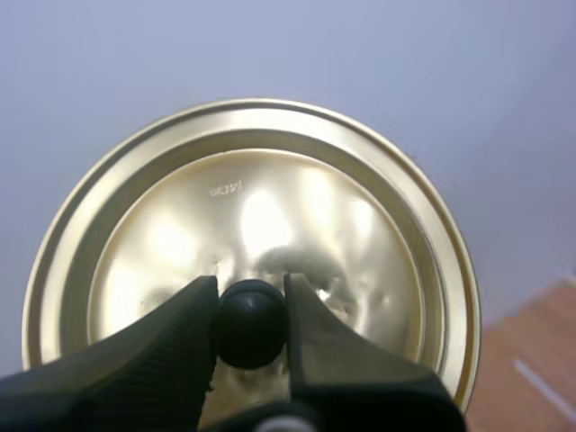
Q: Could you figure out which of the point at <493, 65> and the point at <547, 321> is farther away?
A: The point at <547, 321>
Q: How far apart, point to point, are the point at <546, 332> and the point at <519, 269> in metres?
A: 0.149m
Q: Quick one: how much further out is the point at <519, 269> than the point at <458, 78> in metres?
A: 0.113m
